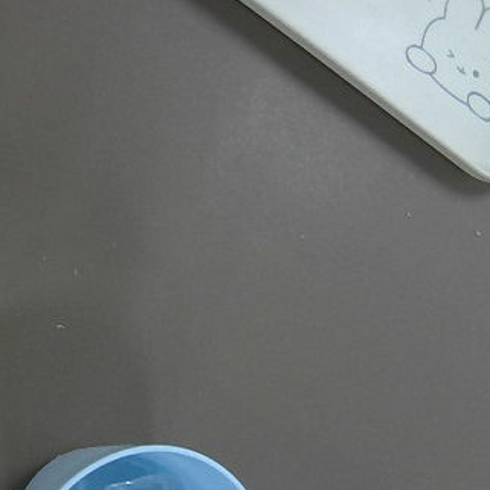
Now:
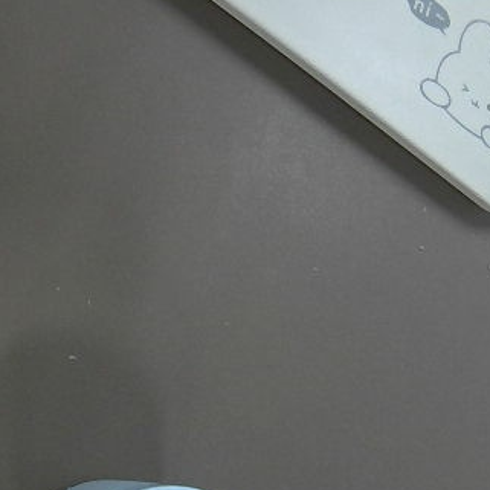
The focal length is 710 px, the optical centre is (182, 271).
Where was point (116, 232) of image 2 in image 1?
[102, 202]
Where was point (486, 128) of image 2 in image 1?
[472, 95]
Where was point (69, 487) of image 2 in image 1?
[59, 455]
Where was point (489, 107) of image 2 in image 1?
[475, 73]
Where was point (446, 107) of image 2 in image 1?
[432, 74]
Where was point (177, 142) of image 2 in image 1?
[162, 111]
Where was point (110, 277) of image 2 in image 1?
[96, 246]
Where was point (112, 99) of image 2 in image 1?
[95, 68]
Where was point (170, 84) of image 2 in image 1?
[153, 52]
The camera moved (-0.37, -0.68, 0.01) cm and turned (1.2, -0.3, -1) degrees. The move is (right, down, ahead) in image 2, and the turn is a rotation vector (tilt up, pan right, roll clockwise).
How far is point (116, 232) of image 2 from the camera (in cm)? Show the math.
Match in image 1: (102, 202)
Lens distortion: small
With the camera's turn undone = (102, 202) rotated by (-1.2, 0.3, 1) degrees = (107, 216)
Disparity in y = 216 − 232 = -16 px
Pixels from centre = 216 − 271 = -55 px
Depth = (focal length × move down − pixels from centre × move ahead) / disparity = (710 × (-0.68) − (-55) × 0.01) / (-16) = (-482.8 − (-0.55)) / (-16) = -482.25 / (-16) = 30.1 cm
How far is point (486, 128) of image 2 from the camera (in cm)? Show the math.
Match in image 1: (472, 95)
Lens distortion: small
With the camera's turn undone = (472, 95) rotated by (-1.2, 0.3, 1) degrees = (478, 115)
Disparity in y = 115 − 128 = -13 px
Pixels from centre = 115 − 271 = -156 px
Depth = (focal length × move down − pixels from centre × move ahead) / disparity = (710 × (-0.68) − (-156) × 0.01) / (-13) = (-482.8 − (-1.56)) / (-13) = -481.24 / (-13) = 37.0 cm
